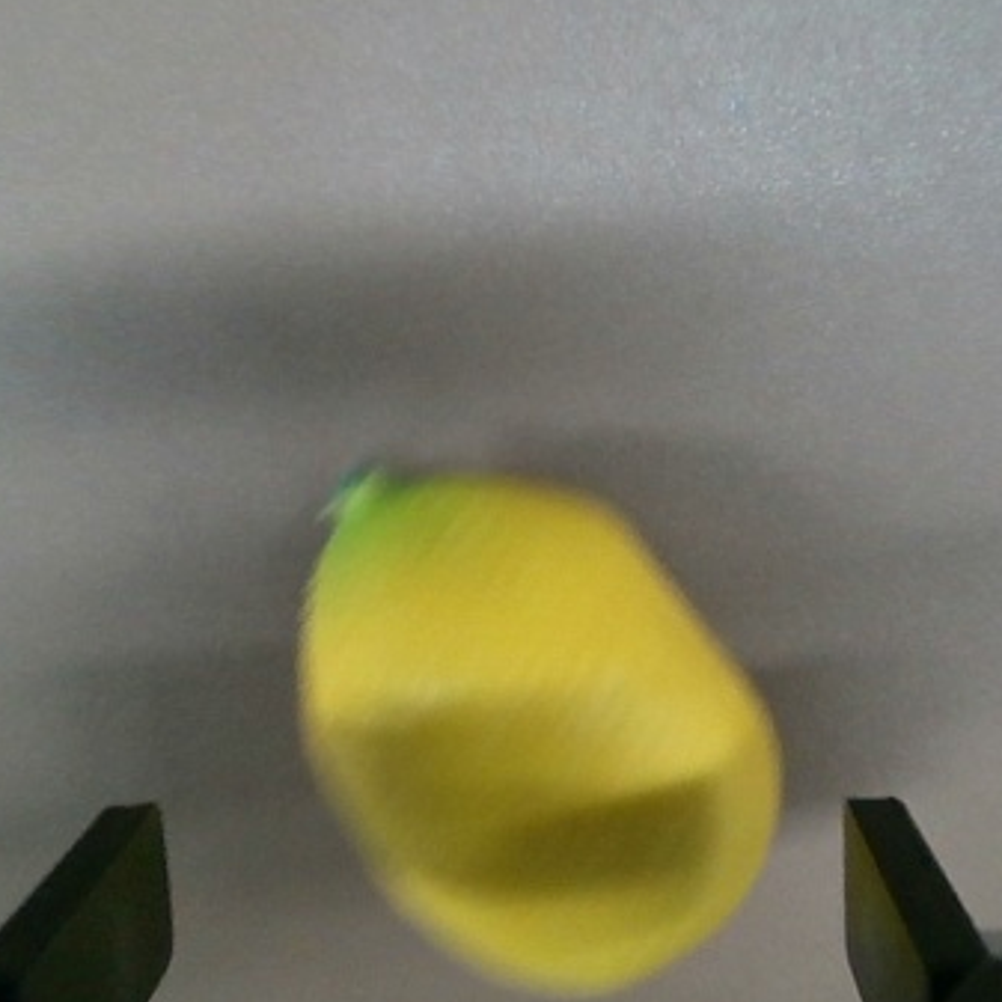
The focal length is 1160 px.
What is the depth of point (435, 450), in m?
0.204
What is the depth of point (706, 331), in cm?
20.1
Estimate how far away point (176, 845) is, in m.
0.215
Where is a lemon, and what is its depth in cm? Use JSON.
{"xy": [548, 762], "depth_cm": 15.3}
